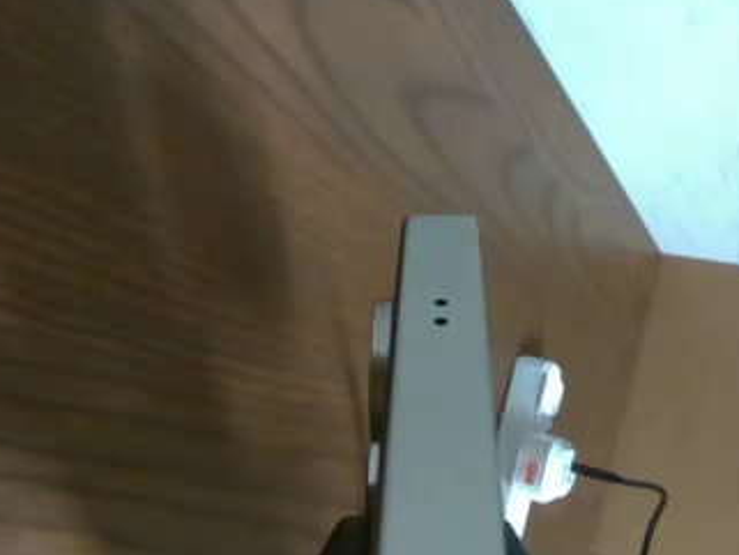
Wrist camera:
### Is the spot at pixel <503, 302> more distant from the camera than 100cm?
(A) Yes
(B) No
(B) No

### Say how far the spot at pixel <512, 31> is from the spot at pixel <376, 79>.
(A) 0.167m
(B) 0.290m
(A) 0.167m

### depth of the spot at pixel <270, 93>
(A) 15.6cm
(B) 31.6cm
(B) 31.6cm

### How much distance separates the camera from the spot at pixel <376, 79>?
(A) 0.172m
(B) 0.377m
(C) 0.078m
(B) 0.377m

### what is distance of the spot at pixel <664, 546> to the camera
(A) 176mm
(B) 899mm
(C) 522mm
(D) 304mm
(B) 899mm

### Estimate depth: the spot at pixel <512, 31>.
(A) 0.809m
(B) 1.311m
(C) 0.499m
(C) 0.499m

